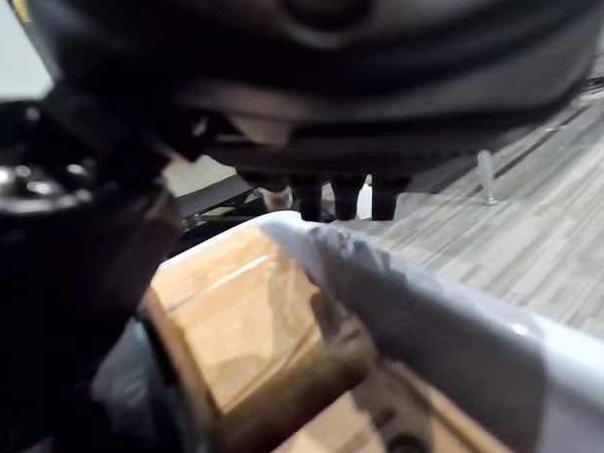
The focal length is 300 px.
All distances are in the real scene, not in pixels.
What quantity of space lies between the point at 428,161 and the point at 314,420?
0.316ft

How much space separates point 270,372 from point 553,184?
4.179 ft

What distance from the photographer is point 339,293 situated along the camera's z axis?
4.54 inches

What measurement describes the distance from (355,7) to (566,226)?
1091 millimetres

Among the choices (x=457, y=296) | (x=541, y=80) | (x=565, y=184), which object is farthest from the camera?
(x=565, y=184)

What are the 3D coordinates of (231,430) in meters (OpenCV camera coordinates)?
(-0.025, 0.074, 0.107)

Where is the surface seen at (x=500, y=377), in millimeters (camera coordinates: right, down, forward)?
(56, 43, 84)

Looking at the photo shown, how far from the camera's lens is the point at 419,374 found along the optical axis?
103mm

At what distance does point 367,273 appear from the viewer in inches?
4.38

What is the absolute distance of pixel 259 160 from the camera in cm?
6.9

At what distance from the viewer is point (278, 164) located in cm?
7.1

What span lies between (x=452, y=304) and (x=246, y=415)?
8.1 cm

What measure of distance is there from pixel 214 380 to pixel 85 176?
0.08m

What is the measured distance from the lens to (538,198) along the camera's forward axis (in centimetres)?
98.3

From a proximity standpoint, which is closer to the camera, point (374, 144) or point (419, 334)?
point (374, 144)

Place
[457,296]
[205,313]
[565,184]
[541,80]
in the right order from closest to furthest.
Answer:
1. [541,80]
2. [457,296]
3. [205,313]
4. [565,184]

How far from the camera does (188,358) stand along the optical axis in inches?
3.93

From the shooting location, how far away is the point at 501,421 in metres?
0.09

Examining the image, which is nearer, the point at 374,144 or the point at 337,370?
the point at 374,144

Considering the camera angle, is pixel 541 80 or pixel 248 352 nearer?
pixel 541 80

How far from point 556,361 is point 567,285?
833 mm

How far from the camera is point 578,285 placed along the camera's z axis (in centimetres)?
67.8

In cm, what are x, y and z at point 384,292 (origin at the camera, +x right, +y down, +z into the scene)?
(2.9, 2.4, 10.6)
